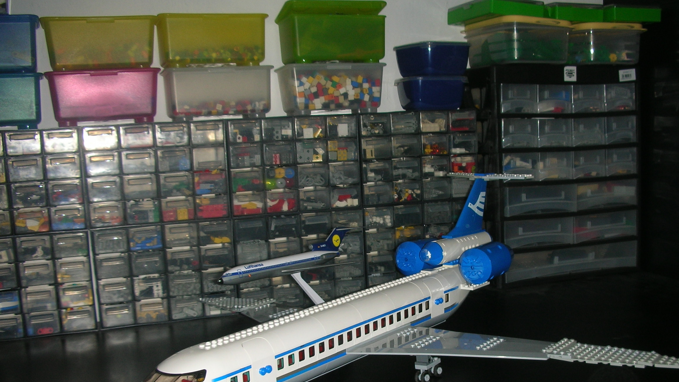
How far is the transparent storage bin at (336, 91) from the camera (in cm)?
135.3
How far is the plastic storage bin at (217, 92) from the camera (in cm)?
127.8
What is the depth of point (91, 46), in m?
1.155
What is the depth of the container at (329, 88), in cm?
135.3
